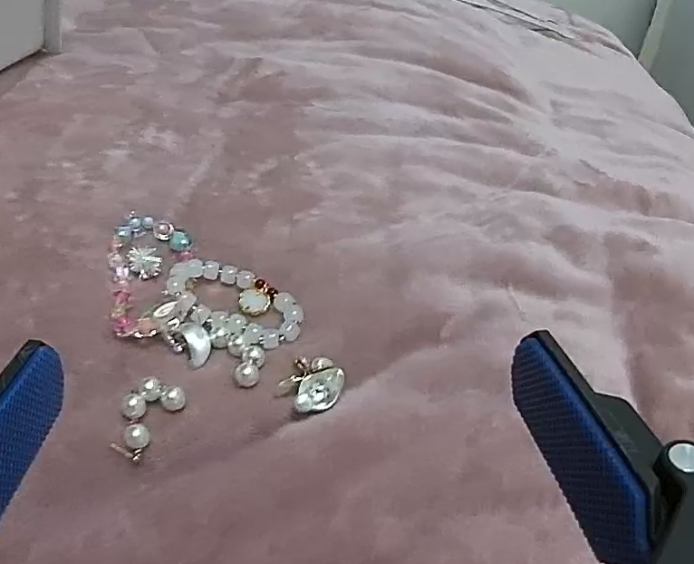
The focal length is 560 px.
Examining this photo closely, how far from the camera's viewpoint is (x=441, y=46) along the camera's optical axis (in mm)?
550

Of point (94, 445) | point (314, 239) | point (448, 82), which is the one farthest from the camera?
point (448, 82)

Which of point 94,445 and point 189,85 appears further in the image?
point 189,85

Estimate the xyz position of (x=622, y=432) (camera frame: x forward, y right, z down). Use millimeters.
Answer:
(83, 46, 27)

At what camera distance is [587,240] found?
361 millimetres

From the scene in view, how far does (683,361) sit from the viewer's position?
29.0 cm

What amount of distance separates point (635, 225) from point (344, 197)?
22.1 centimetres

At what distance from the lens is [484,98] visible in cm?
49.5

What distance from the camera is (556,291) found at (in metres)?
0.330

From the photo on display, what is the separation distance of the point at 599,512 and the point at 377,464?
0.174 meters

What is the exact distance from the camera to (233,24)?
0.512 m

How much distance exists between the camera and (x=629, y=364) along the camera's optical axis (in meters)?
0.302

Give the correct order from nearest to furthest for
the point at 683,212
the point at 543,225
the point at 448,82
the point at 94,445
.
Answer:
1. the point at 94,445
2. the point at 543,225
3. the point at 683,212
4. the point at 448,82

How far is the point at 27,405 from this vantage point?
0.092 metres

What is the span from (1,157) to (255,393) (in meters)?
0.234

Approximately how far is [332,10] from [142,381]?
1.577ft

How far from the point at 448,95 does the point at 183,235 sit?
28.7cm

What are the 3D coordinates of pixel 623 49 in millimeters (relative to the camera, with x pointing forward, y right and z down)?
(698, 420, -320)

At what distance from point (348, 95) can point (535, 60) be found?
0.278 metres

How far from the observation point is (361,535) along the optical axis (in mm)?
223

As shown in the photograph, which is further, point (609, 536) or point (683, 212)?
point (683, 212)

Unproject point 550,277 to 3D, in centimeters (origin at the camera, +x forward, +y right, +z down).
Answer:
(33.7, 12.9, 0.0)
